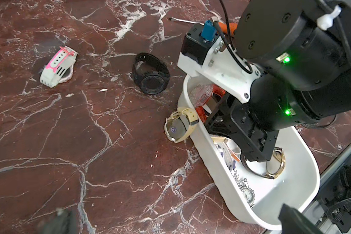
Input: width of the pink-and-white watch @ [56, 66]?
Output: About 3.9 centimetres
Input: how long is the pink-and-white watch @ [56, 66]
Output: About 6.3 centimetres
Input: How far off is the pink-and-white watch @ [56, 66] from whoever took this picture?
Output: About 31.7 centimetres
